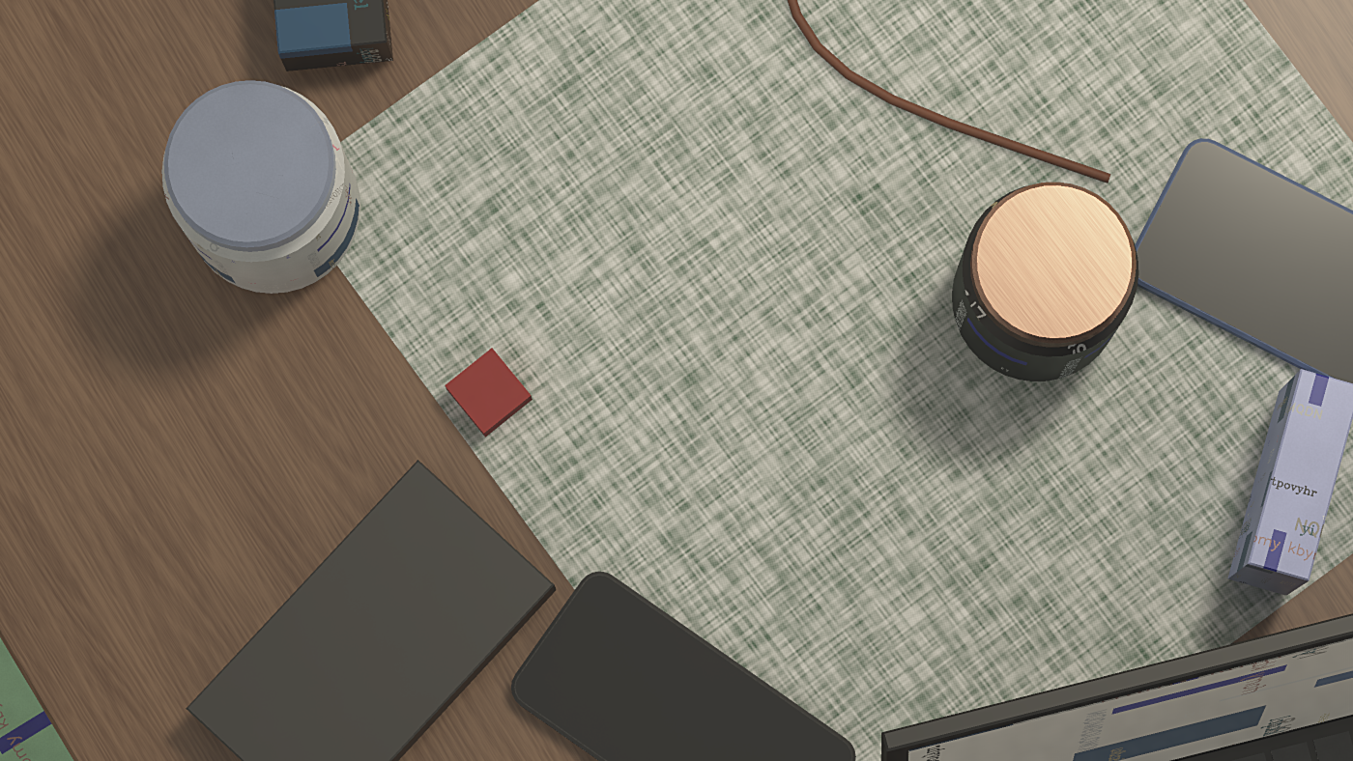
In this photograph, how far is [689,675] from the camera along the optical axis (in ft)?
6.033

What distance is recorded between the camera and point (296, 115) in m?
1.772

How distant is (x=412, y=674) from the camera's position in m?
1.822

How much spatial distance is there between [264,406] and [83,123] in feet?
0.499

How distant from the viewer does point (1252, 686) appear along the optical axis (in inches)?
67.11

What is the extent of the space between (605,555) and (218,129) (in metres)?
0.257

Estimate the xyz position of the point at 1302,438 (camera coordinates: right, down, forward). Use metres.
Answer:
(0.265, 0.025, 1.789)

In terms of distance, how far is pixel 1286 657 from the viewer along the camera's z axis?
166.4 centimetres

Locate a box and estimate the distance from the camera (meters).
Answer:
(1294,483), 1.786 meters

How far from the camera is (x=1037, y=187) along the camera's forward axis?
177.3 cm

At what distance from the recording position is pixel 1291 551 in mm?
1782

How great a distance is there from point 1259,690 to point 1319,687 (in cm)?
3.9

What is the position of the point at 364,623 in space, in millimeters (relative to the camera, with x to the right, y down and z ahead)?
(-135, 105, 1825)

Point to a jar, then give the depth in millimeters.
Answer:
(1045, 281), 1767 millimeters

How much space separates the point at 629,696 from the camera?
72.35 inches

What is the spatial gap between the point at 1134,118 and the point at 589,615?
329 mm
